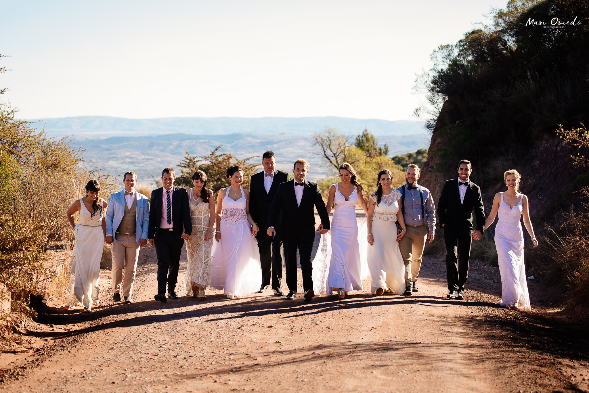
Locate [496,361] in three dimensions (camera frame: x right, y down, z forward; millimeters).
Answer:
(2147, 1756, 4691)

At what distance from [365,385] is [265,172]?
471 cm

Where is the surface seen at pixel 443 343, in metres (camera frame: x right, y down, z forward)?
(1.74, 1.71, 5.15)

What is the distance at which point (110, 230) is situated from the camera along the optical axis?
7402 millimetres

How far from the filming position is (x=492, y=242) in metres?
11.7

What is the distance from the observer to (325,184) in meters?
38.2

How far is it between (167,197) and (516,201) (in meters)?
5.81

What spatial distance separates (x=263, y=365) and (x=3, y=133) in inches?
490

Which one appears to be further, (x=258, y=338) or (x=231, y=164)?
(x=231, y=164)

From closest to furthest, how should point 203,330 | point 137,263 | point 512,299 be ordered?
point 203,330 < point 512,299 < point 137,263

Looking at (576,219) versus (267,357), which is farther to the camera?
(576,219)

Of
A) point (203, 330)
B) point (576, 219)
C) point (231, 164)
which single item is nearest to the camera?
point (203, 330)

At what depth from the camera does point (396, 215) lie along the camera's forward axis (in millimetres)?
7703

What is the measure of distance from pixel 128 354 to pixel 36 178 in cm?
934

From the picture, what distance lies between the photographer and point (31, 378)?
184 inches

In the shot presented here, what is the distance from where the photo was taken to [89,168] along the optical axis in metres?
17.5

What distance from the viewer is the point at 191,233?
779 cm

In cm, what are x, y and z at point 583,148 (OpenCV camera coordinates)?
(741, -123, 1131)

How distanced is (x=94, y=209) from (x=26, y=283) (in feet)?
5.22

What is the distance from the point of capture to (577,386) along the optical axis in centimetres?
417

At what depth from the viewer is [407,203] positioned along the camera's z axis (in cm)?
775

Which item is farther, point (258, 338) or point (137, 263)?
point (137, 263)

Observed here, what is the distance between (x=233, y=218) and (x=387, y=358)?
404 centimetres
